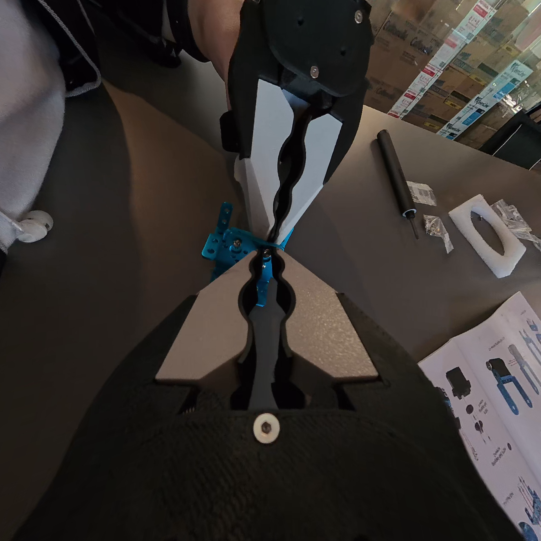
**How far would I have to move to get from the assembly at 231,246 to the point at 527,487 in a straight line? Answer in a sentence.**
Measured point to point, the assembly at 231,246 and the point at 527,487 are 31.9 centimetres apart.

**Which is closer to the camera if you compare the point at 298,394 and the point at 394,94? Answer in a sentence.**
Between the point at 298,394 and the point at 394,94, the one that comes first in depth is the point at 298,394.

**Farther one, the point at 383,30 or the assembly at 231,246? Answer in a sentence.**
Between the point at 383,30 and the assembly at 231,246, the more distant from the lens is the point at 383,30.

**Who's closer to the camera, the point at 370,146 or the point at 46,66? Answer in a sentence.**
Of the point at 370,146 and the point at 46,66, the shallower in depth is the point at 46,66.

